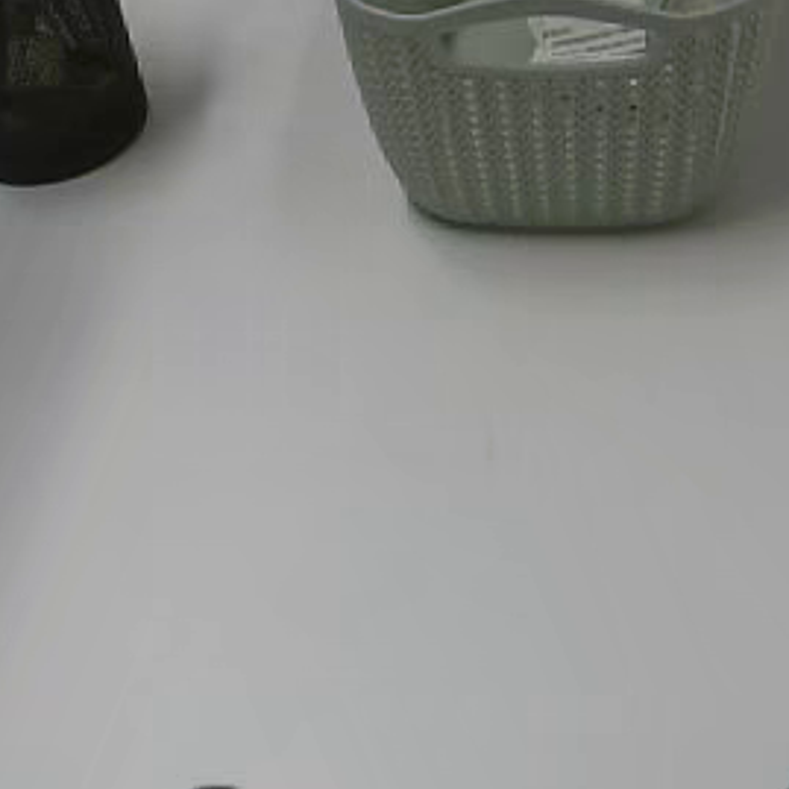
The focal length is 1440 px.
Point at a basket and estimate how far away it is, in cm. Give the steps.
Position in the image: (558, 107)
Endpoints: (359, 87), (755, 87)
Apparent span = 755 − 359 = 396 px
True span ≈ 13.2 cm
Distance from the camera = focal length × true span ÷ apparent span = 1440 × 13.2 ÷ 396 = 48.0 cm
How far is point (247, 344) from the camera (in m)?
0.49
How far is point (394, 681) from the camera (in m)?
0.41
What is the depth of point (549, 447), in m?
0.46
